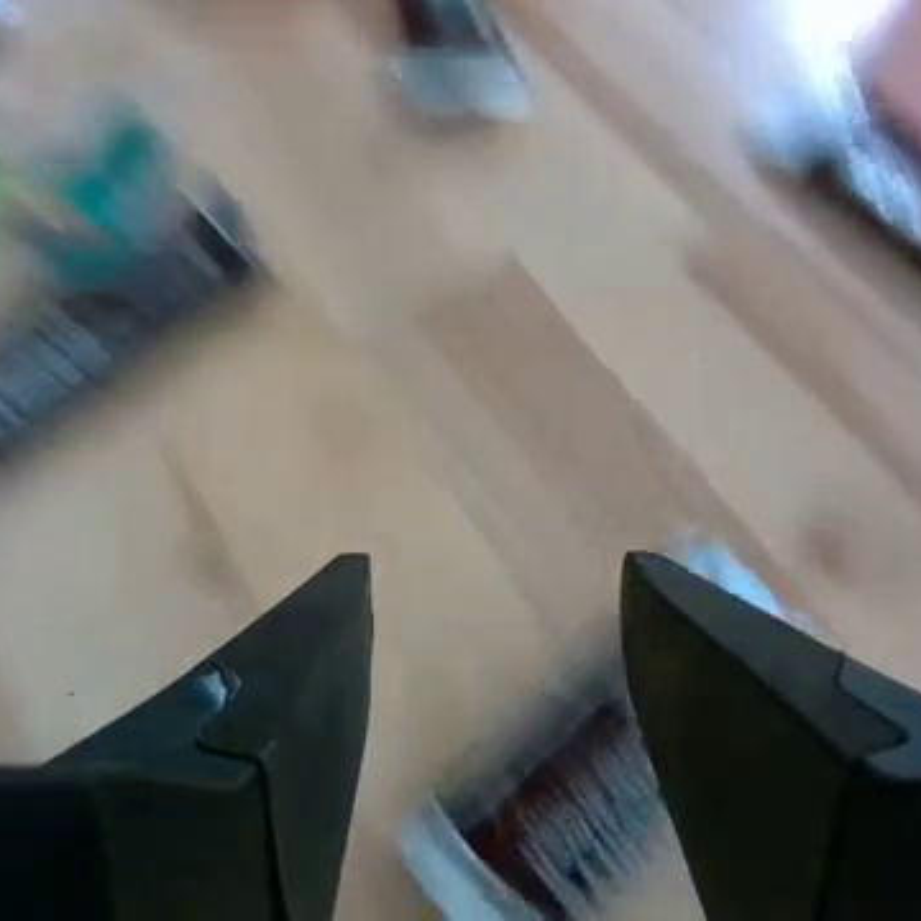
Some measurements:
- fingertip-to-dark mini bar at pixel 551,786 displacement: 0.9cm to the right, 4.8cm down, 1.7cm forward
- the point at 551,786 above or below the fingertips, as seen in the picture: below
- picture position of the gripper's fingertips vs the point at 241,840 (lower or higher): higher
